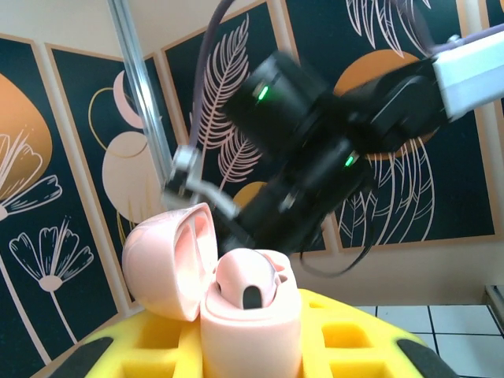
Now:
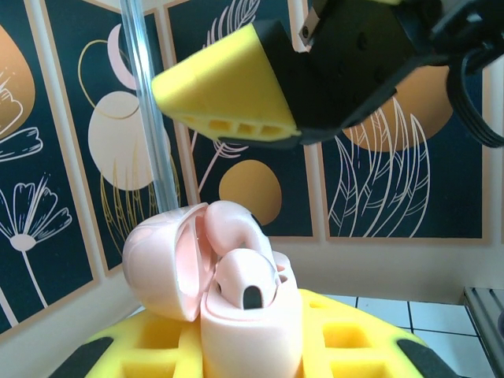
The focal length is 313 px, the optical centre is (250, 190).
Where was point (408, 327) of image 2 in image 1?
[429, 332]
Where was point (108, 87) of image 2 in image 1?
[117, 129]
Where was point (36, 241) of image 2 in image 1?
[62, 281]
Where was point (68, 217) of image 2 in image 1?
[90, 255]
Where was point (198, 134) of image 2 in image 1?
[205, 161]
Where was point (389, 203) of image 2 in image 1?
[396, 209]
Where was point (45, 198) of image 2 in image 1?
[67, 239]
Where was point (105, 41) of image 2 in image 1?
[111, 88]
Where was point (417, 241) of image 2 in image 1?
[430, 243]
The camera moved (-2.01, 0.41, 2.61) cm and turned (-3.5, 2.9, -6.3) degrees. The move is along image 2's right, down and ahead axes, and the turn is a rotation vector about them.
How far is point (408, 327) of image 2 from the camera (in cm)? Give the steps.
Same point in image 1: (429, 332)
Lens distortion: small
With the camera's turn undone = (429, 332) rotated by (3.5, -2.9, 6.3) degrees = (390, 323)
Parallax in x = 390 - 408 = -18 px
Pixels from centre = 390 - 250 = 140 px
Depth = (focal length * move right - pixels from centre * move ahead) / parallax = (313 * (-2.01) - 140 * 2.61) / (-18) = (-629.13 - 365.4) / (-18) = -994.53 / (-18) = 55.3 cm
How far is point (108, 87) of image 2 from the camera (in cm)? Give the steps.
Same point in image 1: (117, 129)
Lens distortion: small
With the camera's turn undone = (117, 129) rotated by (3.5, -2.9, 6.3) degrees = (105, 91)
Parallax in y = 91 - 87 = 4 px, too small to triangulate
Estimated depth ≈ 74.9 cm
